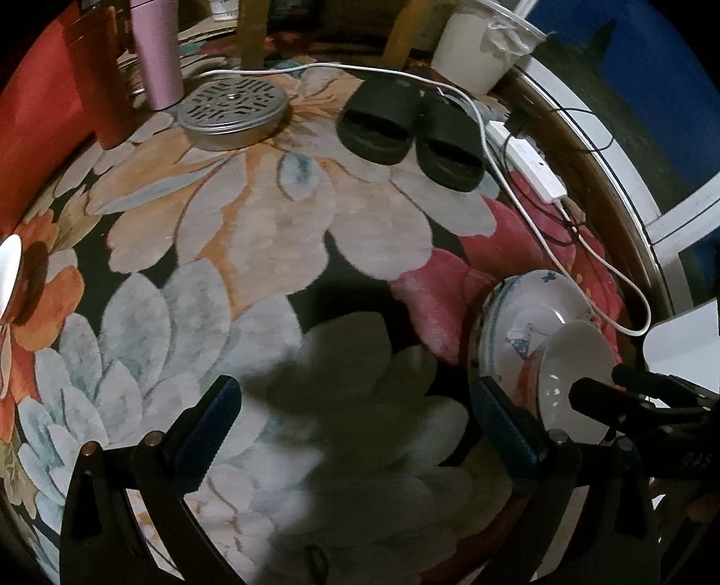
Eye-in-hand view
Query: I'd like the distance from the camera to the spot at pixel column 296, row 94.
1) 17.2 cm
2) 31.7 cm
3) 9.3 cm
Result: 2
Query: i need the depth for the spot at pixel column 232, row 342
1) 40.8 cm
2) 83.4 cm
3) 20.0 cm
4) 170.3 cm
Result: 3
Query: How far does the camera sit from the spot at pixel column 402, row 222?
1) 27.6 cm
2) 53.7 cm
Result: 1
